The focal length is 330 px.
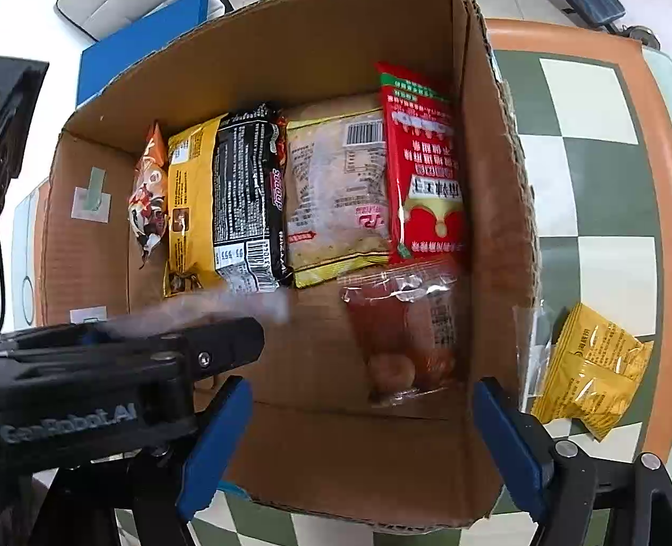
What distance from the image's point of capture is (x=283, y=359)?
0.227 m

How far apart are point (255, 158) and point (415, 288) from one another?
130 millimetres

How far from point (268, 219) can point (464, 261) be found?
0.121m

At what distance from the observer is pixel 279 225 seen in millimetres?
203

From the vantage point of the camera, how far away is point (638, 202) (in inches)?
6.19

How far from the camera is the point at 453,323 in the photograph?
0.593ft

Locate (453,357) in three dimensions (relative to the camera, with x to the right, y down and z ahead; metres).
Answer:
(0.069, 0.050, 0.183)

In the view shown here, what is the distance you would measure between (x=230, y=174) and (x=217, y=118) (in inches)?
2.16

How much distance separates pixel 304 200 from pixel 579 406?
21.8cm

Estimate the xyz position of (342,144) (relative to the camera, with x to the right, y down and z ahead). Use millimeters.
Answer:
(3, -74, 181)

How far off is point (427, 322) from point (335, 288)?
0.206 feet

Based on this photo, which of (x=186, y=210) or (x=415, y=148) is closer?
(x=415, y=148)

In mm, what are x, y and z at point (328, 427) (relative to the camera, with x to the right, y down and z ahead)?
(-6, 100, 198)

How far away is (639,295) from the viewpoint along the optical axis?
0.158m

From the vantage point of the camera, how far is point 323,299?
0.215 m

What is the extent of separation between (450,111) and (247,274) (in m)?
0.161

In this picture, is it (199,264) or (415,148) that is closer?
(415,148)

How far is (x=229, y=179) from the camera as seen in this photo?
20.7 centimetres

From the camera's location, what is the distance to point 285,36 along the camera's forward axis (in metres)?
0.138

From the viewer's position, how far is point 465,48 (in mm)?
115
